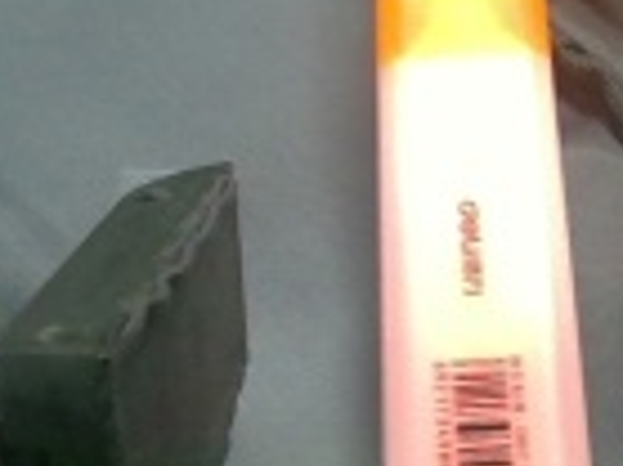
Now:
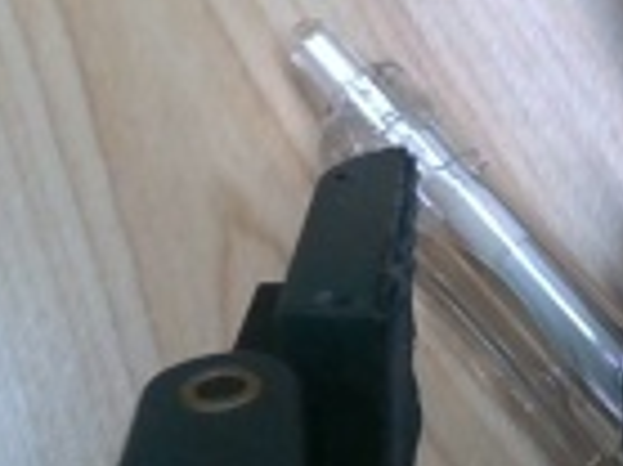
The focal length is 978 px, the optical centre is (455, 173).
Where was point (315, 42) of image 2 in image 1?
out of view
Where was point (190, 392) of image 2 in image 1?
on the gripper
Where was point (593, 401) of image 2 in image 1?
out of view
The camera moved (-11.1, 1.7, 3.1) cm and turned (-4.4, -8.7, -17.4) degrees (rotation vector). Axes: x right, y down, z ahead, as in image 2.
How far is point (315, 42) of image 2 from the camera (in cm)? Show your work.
Same point in image 1: out of view, so can't triangulate
Estimated depth ≈ 12.6 cm
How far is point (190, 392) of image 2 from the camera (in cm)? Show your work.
Same point in image 1: it moves with the camera, so can't triangulate
Estimated depth ≈ 6.8 cm
